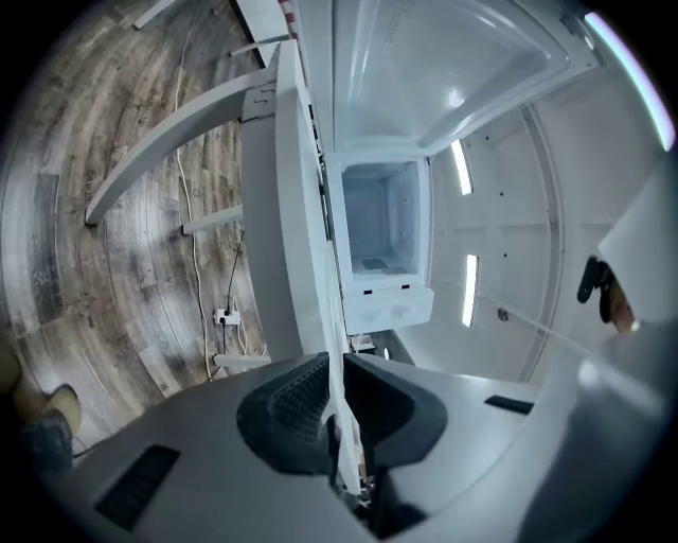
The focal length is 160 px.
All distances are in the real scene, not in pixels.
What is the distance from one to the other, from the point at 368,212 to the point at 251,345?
3.957ft

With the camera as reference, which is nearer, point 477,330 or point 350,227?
point 350,227

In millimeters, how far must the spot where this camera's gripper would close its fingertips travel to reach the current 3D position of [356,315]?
286

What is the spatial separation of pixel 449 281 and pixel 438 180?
104.95 inches

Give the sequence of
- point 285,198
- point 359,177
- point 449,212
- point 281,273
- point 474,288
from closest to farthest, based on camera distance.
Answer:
point 285,198 < point 281,273 < point 359,177 < point 474,288 < point 449,212

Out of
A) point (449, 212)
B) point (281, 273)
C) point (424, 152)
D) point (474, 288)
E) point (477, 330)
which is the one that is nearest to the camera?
point (281, 273)

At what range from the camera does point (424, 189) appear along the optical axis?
31.4 centimetres

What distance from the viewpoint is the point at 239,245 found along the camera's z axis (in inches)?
43.36

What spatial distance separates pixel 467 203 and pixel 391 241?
142.69 inches

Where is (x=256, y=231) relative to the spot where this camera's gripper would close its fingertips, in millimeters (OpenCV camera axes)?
(-90, -94, 33)

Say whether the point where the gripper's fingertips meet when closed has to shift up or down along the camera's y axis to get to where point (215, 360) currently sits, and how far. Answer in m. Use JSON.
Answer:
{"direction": "down", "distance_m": 0.423}

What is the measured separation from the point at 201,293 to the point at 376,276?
2.925 ft

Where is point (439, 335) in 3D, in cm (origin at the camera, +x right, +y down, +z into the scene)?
(247.1, 157.0, 350.5)

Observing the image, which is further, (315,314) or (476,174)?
(476,174)

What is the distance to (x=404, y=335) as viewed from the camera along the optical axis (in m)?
3.85

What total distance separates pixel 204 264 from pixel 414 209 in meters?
1.03

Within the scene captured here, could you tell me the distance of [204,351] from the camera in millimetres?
632

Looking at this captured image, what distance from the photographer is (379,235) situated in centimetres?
57.8

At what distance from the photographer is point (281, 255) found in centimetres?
14.4

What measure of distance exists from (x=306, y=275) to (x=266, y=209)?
0.08m

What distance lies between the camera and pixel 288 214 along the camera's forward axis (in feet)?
0.39

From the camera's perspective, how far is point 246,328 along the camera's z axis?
104.3cm

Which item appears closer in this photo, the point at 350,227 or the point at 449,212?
the point at 350,227

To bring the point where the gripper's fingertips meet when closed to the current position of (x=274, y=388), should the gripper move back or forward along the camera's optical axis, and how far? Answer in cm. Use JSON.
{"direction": "back", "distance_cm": 4.9}

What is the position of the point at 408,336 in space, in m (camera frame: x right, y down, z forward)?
(1.735, 1.634, 3.780)

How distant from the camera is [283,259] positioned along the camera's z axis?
0.474 feet

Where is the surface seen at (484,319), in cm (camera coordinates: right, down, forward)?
(276.4, 89.1, 239.0)
